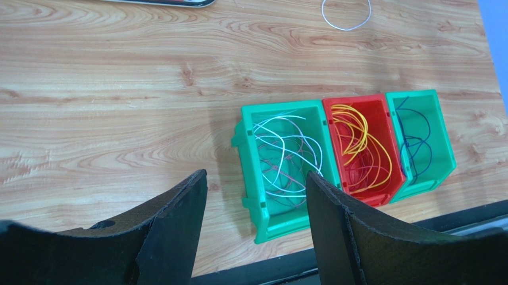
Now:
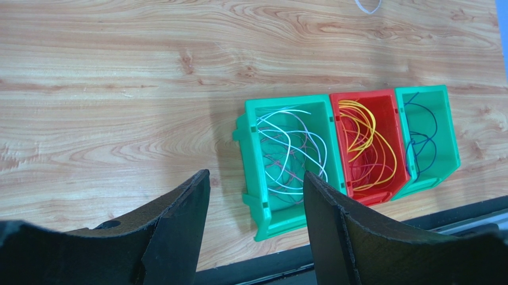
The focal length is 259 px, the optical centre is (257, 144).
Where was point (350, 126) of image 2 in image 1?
[345, 131]
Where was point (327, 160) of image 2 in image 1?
[322, 162]
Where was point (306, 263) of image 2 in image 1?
[308, 268]
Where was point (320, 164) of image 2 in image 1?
[317, 166]
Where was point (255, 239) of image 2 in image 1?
[255, 241]
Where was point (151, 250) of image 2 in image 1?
on the gripper
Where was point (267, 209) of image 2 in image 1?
[265, 209]
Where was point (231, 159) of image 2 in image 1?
[231, 165]
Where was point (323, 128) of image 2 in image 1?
[318, 132]
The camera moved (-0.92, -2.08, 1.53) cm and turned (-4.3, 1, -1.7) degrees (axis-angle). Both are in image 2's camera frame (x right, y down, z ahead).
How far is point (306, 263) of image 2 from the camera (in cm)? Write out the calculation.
In image 1: (308, 268)
Lens distortion: small
With the camera's turn undone = (308, 268) rotated by (4.3, -1, 1.7) degrees = (298, 246)
Disparity in y = 246 - 263 = -17 px
Pixels from centre = 246 - 144 = 102 px
Depth = (focal length * move down - pixels from centre * move ahead) / disparity = (259 * (-2.08) - 102 * 1.53) / (-17) = (-538.72 - 156.06) / (-17) = -694.78 / (-17) = 40.9 cm
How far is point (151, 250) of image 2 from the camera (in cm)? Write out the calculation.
In image 1: it moves with the camera, so can't triangulate
Depth: about 6.7 cm
